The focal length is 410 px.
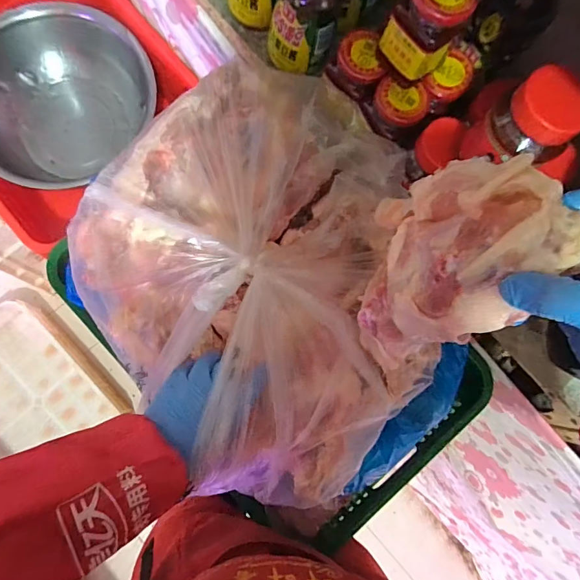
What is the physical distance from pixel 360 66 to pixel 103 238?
390 mm

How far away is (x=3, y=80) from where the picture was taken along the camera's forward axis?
86.1 centimetres

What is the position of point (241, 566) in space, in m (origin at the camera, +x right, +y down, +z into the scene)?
(-0.046, 0.266, 0.364)

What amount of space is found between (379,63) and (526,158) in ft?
1.18

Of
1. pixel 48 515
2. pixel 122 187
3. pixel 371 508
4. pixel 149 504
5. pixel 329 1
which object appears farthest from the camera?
pixel 371 508

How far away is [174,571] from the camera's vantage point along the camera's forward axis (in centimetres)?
45.2

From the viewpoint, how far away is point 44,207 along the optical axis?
0.87m

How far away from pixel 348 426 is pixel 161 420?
19.3 centimetres

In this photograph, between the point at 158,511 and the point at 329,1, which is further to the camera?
the point at 329,1

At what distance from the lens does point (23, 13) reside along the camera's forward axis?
2.451 feet

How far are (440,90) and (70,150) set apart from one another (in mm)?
762

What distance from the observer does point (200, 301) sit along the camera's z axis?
0.40 meters

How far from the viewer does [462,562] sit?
54.13 inches

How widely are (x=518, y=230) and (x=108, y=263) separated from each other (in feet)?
1.36

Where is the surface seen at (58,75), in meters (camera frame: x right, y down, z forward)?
(-0.507, -0.463, 0.895)

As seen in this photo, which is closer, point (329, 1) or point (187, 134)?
point (187, 134)

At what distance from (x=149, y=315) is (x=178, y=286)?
0.05m

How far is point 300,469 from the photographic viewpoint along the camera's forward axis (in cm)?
41.3

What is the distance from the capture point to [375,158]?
0.52 meters

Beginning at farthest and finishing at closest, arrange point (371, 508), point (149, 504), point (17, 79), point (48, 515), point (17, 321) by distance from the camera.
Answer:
1. point (17, 321)
2. point (17, 79)
3. point (371, 508)
4. point (149, 504)
5. point (48, 515)

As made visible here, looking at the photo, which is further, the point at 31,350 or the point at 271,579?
the point at 31,350

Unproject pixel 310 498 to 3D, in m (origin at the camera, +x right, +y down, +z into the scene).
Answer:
(0.021, 0.222, 0.416)

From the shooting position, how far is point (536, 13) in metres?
0.54
